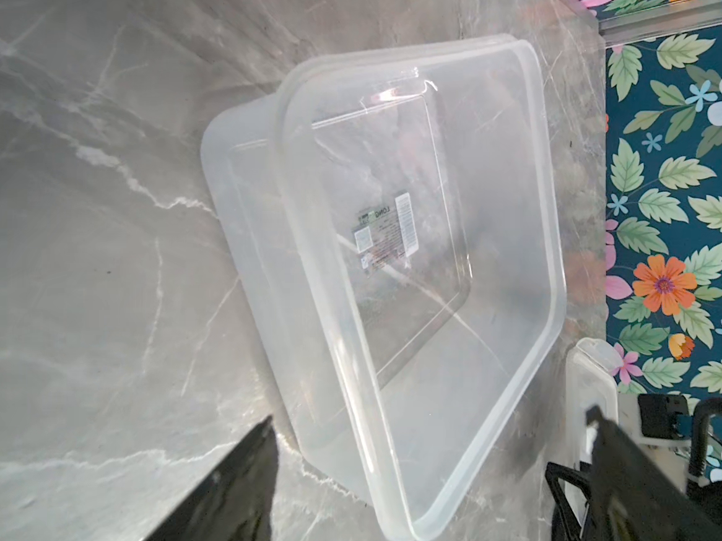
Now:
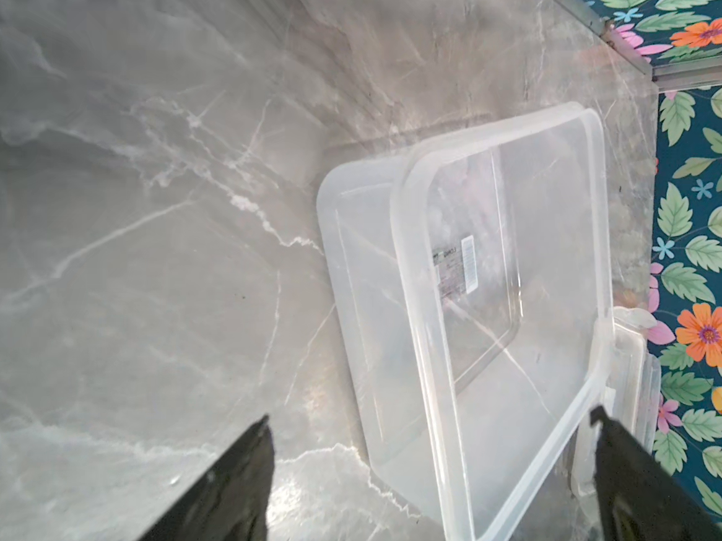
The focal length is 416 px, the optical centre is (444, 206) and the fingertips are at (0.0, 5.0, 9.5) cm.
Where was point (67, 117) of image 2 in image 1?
out of view
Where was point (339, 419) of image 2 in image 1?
[257, 405]
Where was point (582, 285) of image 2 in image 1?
[533, 239]
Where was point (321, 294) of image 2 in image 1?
[220, 264]
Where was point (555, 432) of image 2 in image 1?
[507, 392]
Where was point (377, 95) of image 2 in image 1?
[275, 29]
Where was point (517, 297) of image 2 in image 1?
[465, 258]
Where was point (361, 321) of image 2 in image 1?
[275, 293]
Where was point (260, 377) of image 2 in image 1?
[144, 366]
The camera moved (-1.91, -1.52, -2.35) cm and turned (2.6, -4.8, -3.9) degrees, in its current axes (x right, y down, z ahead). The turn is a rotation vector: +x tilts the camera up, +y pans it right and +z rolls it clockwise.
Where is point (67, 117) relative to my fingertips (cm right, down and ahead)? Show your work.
In image 1: out of view, so can't triangulate
Depth: about 12.7 cm
Right of the camera = (x - centre x) * depth / focal length = (67 - 444) * 12.7 / 416 = -11.5 cm
Down from the camera = (y - centre y) * depth / focal length = (117 - 206) * 12.7 / 416 = -2.7 cm
From the fingertips = (right, down, depth) - fingertips = (-11.5, -2.7, 12.7) - (0.0, 5.0, 9.5) = (-11.5, -7.7, 3.2) cm
Would closing now pinch that exact spot? no
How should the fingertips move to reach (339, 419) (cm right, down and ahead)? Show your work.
In image 1: (257, 405)
Lens distortion: small
Without the rotation = (257, 405) rotated by (-2.6, 4.8, 3.9) degrees = (281, 409)
Parallax in x = 281 - 339 = -58 px
Pixels from centre = 281 - 444 = -163 px
Depth = (focal length * move right - pixels from centre * move ahead) / parallax = (416 * (-1.91) - (-163) * (-2.35)) / (-58) = (-794.56 - 383.05) / (-58) = -1177.61 / (-58) = 20.3 cm
Right of the camera: about -5.1 cm
Down from the camera: about 9.7 cm
From the fingertips = (right, down, depth) - fingertips = (-5.1, 9.7, 20.3) - (0.0, 5.0, 9.5) = (-5.1, 4.7, 10.8) cm
Would closing now pinch that exact spot? no
